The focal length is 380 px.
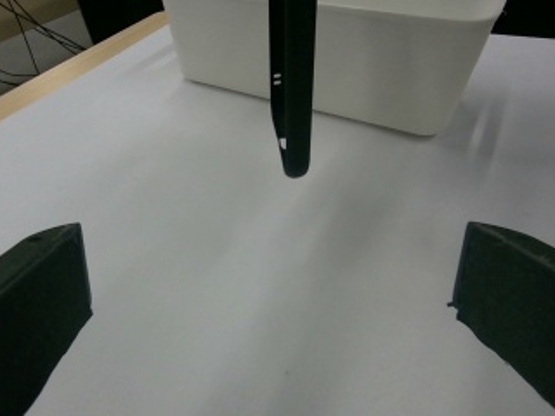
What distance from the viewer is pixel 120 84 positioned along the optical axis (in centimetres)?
40.3

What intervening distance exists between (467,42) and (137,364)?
280mm

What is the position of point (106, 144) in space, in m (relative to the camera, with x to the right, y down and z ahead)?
(-0.154, -0.057, 0.325)

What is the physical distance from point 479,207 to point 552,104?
16.6 centimetres

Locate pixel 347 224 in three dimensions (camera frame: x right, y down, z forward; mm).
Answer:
(46, 11, 259)

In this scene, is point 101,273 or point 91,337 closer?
point 91,337

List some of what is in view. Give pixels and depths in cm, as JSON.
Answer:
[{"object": "white bin", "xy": [384, 78], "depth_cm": 29.6}, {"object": "phone case", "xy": [290, 89], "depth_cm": 15.7}]

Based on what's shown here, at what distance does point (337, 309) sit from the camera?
0.706 ft

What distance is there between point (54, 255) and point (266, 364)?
0.476ft

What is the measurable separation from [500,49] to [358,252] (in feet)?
1.124

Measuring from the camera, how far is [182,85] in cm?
39.7

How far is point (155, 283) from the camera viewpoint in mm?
225

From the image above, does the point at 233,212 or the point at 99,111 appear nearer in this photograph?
the point at 233,212

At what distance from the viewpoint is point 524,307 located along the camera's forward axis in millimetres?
79

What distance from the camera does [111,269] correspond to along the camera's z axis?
231mm

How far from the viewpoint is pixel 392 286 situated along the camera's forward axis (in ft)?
0.742

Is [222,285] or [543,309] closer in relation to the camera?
[543,309]

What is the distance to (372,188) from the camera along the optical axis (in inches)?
11.19
